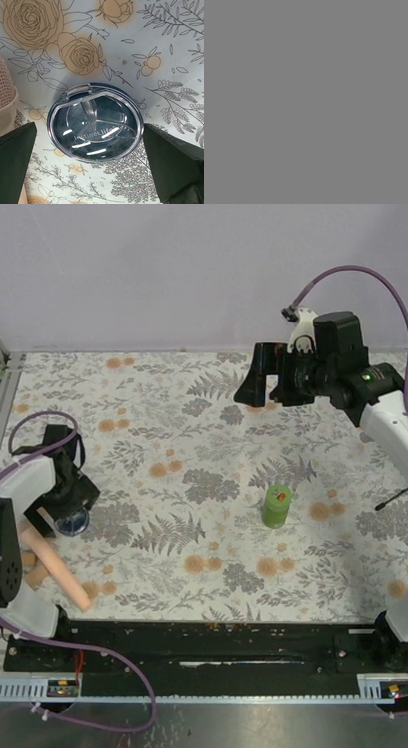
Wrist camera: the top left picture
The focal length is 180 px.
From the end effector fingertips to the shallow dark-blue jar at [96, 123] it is 0.011 metres.
